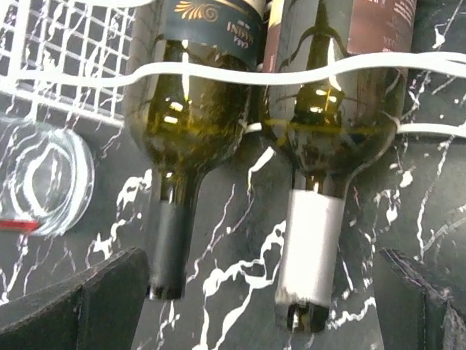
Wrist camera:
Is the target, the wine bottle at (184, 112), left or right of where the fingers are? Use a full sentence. For alignment with the wine bottle at (184, 112), the direction of travel is left.
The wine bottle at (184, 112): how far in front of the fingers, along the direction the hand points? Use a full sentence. Counting only the direction the gripper points, the wine bottle at (184, 112) is ahead of the jaw tips by 110 millimeters.
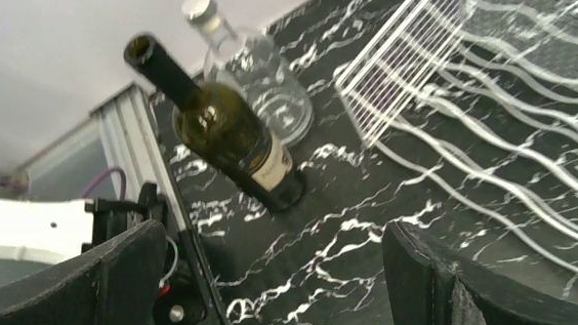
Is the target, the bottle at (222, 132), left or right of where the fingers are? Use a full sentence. For alignment with the bottle at (222, 132), the direction of travel is left.
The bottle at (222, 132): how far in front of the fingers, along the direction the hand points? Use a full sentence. Counting only the direction the gripper points, the bottle at (222, 132) is ahead of the jaw tips by 213 millimeters.
